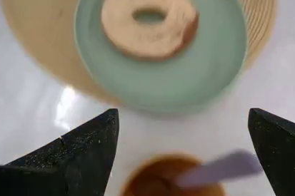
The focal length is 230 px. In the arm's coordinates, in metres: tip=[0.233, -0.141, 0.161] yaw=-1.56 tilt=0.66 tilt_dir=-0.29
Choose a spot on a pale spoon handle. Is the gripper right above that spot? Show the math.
Pale spoon handle: at (219, 167)
Where the gripper would land: (140, 134)
Offset right in the picture ≈ 0.036 m
Offset up in the picture ≈ -0.025 m
Picture right, in the arm's axes = (cos(yaw), sin(yaw)) = (cos(-1.56), sin(-1.56)) = (0.011, -1.000)
Picture up, in the arm's axes = (-sin(yaw), cos(yaw)) = (1.000, 0.011)
Move = offset right * picture right + offset up * picture up = 0.036 * (0.011, -1.000) + (-0.025) * (1.000, 0.011) = (-0.025, -0.036) m
Target = tip + move = (0.233, -0.141) + (-0.025, -0.036) = (0.208, -0.177) m
Length of the move = sqrt((-0.025)^2 + (-0.036)^2) = 0.044 m
Lined up (within 0.02 m)? 0.044 >= 0.02, so no
